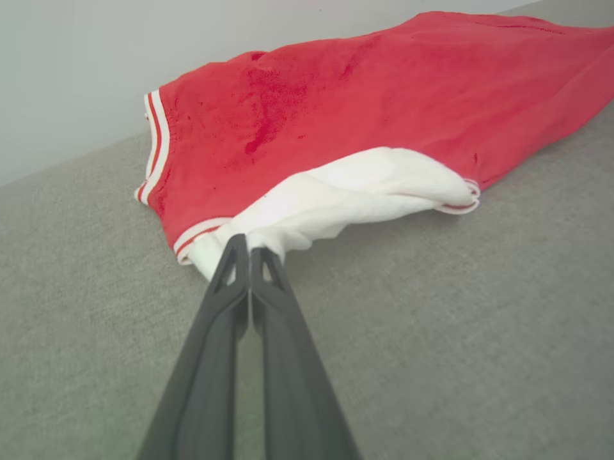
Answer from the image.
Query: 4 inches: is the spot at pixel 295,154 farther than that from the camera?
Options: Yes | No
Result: Yes
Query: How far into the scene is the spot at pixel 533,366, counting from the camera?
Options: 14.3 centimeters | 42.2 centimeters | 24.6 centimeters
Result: 14.3 centimeters
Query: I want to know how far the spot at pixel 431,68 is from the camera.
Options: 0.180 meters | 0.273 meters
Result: 0.273 meters
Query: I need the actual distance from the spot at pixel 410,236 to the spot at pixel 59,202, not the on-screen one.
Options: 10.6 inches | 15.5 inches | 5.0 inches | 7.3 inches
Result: 10.6 inches
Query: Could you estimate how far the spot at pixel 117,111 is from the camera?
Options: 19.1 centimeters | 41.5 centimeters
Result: 41.5 centimeters
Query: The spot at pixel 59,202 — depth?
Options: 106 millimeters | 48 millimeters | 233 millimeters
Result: 233 millimeters
